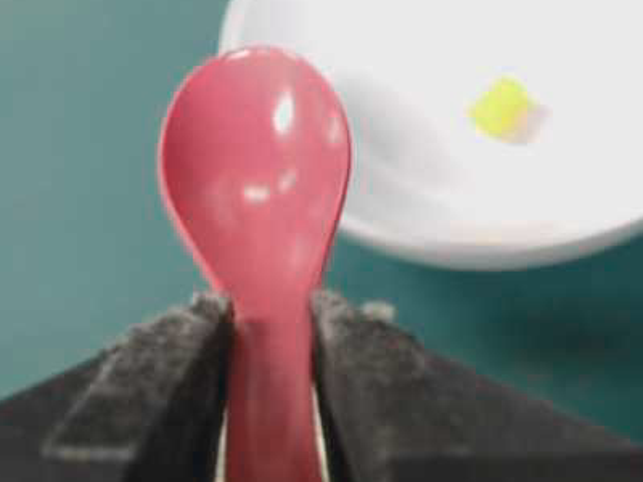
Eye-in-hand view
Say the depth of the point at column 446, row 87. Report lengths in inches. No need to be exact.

13

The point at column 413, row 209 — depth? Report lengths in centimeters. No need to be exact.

30

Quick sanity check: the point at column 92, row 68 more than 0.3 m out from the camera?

Yep

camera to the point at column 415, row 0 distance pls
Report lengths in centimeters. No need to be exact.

34

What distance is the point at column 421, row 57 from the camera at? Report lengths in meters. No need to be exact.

0.34

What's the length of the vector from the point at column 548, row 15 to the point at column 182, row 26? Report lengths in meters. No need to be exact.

0.14

